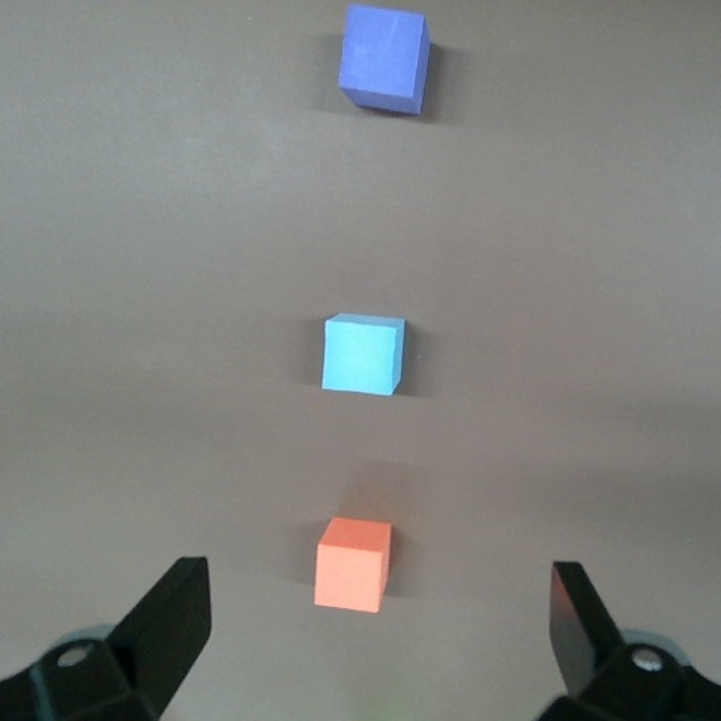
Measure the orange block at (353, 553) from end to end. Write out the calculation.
Physical size: about 8.4 cm
Edge pixels: (347, 609), (357, 520)
Size in pixels = sqrt((357 - 347)^2 + (609 - 520)^2) = 90 px
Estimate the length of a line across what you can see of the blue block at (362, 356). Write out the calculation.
Physical size: about 6.4 cm
Edge pixels: (359, 391), (366, 316)
Size in pixels = sqrt((366 - 359)^2 + (391 - 316)^2) = 75 px
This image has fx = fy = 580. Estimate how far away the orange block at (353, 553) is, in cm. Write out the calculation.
Distance = focal length * physical size / size in pixels = 580 * 8.4 / 90 = 54.1 cm
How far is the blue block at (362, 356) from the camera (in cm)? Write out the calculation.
Distance = focal length * physical size / size in pixels = 580 * 6.4 / 75 = 49.5 cm
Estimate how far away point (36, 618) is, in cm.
64.7
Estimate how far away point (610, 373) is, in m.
0.54
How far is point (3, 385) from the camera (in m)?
0.59
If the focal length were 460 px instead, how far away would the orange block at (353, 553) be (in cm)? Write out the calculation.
Distance = focal length * physical size / size in pixels = 460 * 8.4 / 90 = 42.9 cm
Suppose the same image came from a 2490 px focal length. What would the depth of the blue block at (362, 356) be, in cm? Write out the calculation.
Distance = focal length * physical size / size in pixels = 2490 * 6.4 / 75 = 212.5 cm
